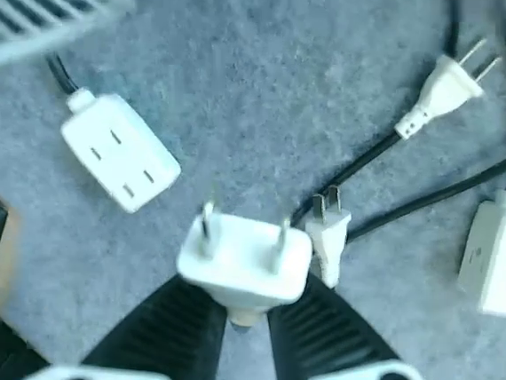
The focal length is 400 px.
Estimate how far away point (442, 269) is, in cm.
21.9
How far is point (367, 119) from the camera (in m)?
0.196
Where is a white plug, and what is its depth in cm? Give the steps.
Pixel: (111, 140)
Edge pixels: (71, 95), (158, 194)
Size in the image = √((158 - 71)² + (194 - 95)²) = 132 px
Actual size ≈ 5.7 cm
Distance from the camera = focal length × actual size / size in the image = 400 × 5.7 / 132 = 17.3 cm
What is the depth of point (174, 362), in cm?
8.1
